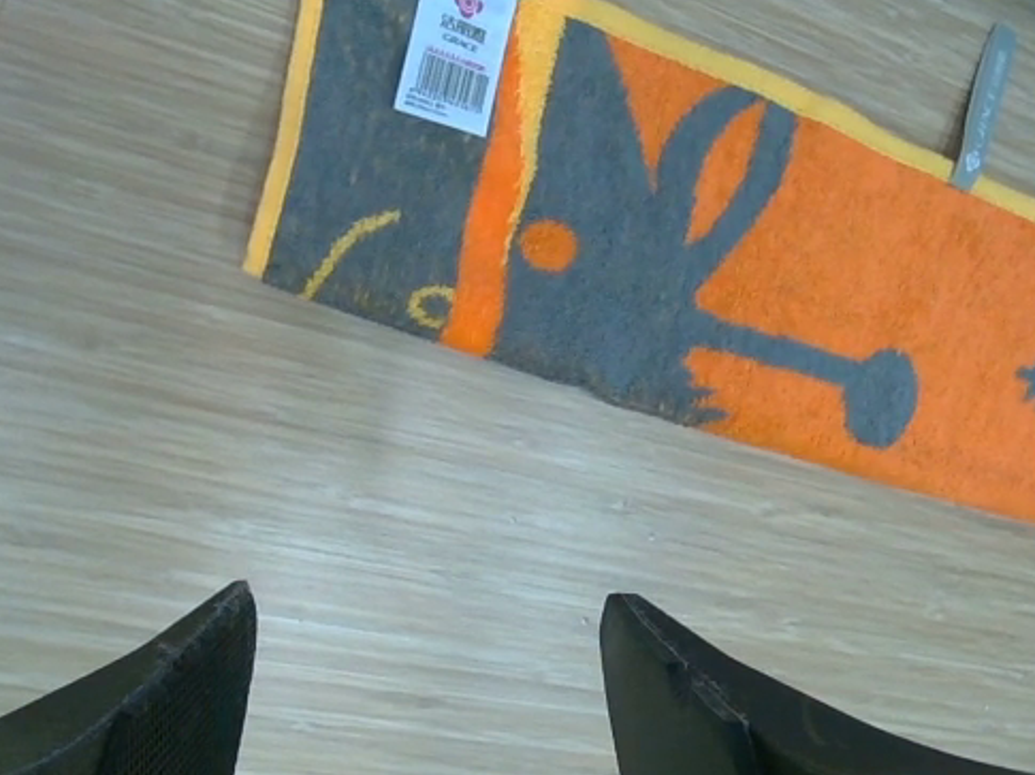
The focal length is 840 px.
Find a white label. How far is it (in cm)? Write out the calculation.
Location: (459, 37)
Edge pixels: (410, 43), (500, 64)
Span in the image = sqrt((500 - 410)**2 + (64 - 43)**2) = 92 px
Actual span ~ 3.0 cm
Depth = focal length * actual span / span in the image = 840 * 3.0 / 92 = 27.4 cm
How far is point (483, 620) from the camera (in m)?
0.325
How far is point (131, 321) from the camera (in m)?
0.269
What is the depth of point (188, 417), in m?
0.281
